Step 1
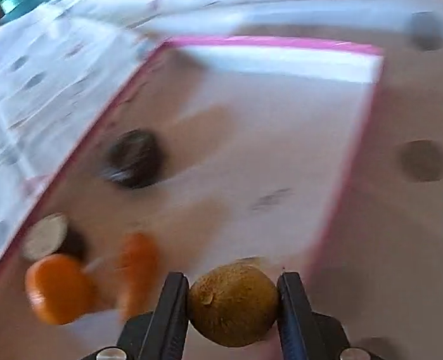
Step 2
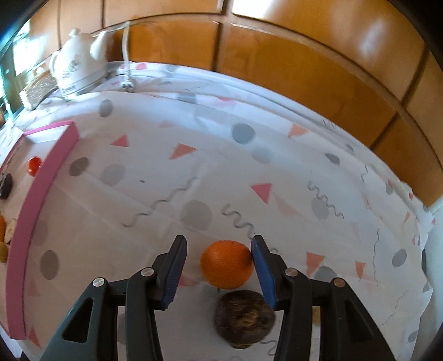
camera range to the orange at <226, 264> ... 10.6 centimeters
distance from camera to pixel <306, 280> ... 6.6 centimeters
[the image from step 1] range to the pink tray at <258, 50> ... 28.1 centimeters
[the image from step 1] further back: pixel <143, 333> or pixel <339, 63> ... pixel <339, 63>
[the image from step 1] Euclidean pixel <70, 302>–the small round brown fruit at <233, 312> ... 13.1 centimeters
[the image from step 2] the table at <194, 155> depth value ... 19.5 centimeters
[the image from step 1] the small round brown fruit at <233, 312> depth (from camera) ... 10.4 centimeters
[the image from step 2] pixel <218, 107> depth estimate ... 21.4 centimeters
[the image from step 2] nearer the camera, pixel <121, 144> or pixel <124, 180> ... pixel <124, 180>
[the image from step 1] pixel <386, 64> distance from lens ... 25.7 centimeters
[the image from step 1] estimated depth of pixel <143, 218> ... 24.9 centimeters
